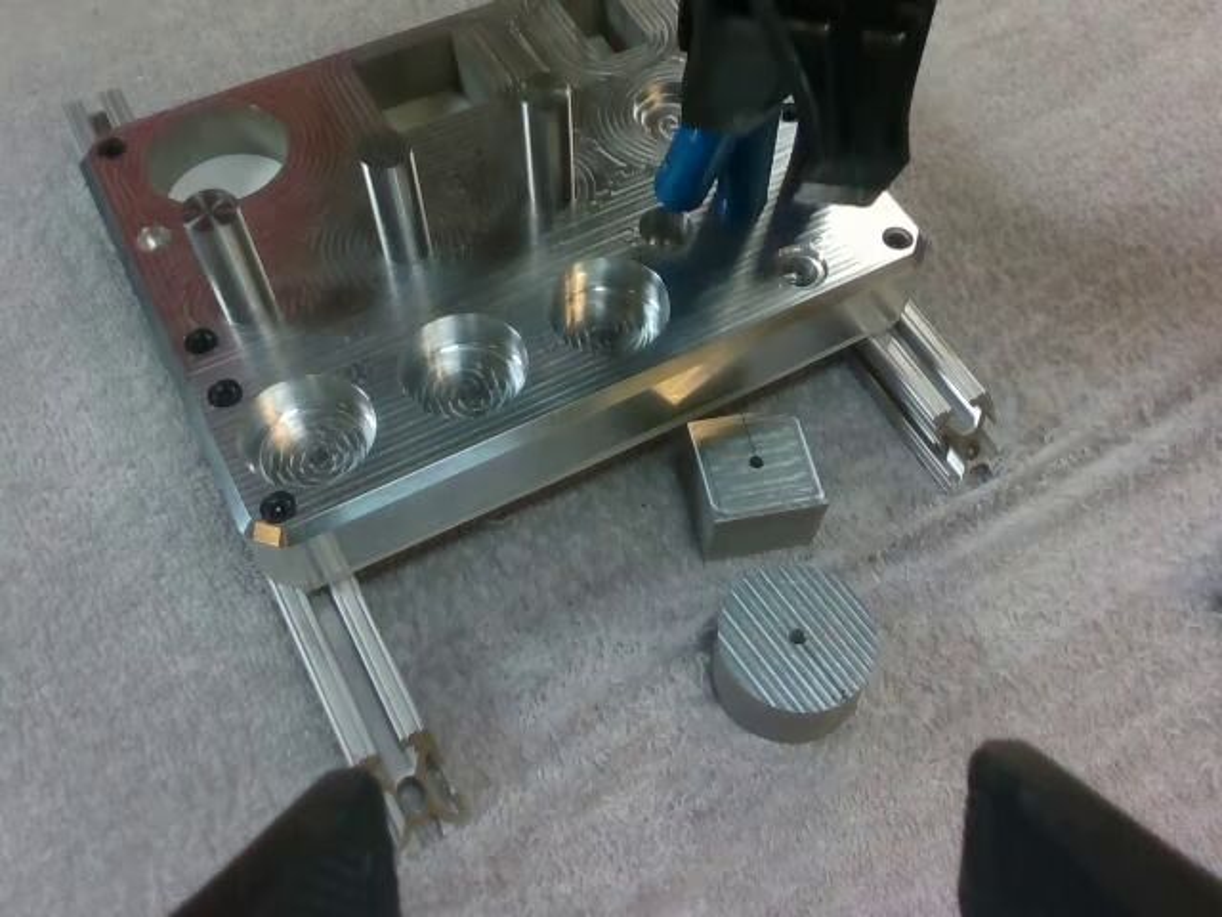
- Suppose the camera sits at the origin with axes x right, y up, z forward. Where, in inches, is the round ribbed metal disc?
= (1.9, -2.1, 14.0)
